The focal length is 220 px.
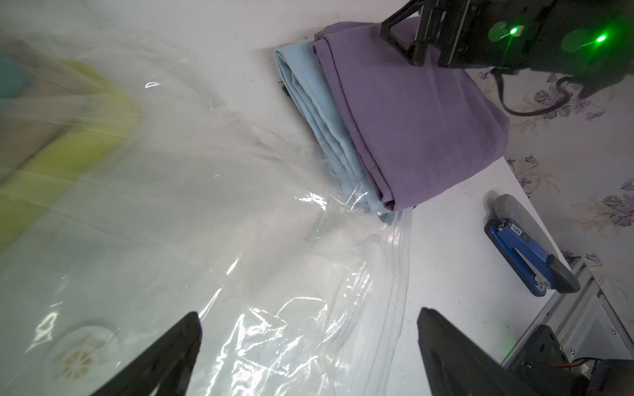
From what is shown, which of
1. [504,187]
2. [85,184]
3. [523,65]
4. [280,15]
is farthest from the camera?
[504,187]

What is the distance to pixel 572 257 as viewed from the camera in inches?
20.21

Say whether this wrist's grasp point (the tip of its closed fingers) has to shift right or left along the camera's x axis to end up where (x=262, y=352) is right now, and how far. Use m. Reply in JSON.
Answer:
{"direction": "left", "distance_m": 0.057}

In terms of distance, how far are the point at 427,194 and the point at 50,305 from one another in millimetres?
410

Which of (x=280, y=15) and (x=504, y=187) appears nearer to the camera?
(x=280, y=15)

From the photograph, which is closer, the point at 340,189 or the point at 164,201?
the point at 164,201

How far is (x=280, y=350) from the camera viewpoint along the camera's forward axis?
0.258 meters

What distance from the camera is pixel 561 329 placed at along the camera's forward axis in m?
0.417

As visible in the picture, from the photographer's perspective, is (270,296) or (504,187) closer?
(270,296)

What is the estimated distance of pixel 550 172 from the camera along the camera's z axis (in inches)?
19.68

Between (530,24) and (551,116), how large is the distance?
1.373 feet

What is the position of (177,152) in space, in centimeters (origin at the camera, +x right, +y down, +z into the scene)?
(-17.0, -5.0, 27.9)

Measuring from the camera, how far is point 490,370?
63mm

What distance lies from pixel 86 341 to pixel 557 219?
33.17 inches

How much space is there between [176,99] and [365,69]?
0.836ft

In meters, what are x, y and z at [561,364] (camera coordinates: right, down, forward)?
(0.422, 0.269, 0.376)

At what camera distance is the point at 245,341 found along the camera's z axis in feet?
0.817

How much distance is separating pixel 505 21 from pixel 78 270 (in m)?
0.464

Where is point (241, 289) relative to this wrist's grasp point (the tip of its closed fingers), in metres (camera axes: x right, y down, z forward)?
(-0.085, 0.053, 0.166)

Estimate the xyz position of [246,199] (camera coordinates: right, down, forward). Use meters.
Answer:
(-0.087, 0.005, 0.291)

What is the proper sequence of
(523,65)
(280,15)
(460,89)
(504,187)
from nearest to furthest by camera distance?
1. (523,65)
2. (460,89)
3. (280,15)
4. (504,187)

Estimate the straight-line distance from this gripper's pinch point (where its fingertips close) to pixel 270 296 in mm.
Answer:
193

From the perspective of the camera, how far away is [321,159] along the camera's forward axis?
0.342 m

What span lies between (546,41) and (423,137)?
5.21 inches

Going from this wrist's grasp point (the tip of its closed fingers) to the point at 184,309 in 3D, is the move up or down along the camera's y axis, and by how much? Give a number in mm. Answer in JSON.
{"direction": "down", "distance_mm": 64}

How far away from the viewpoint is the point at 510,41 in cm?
20.7

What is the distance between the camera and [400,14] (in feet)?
0.860
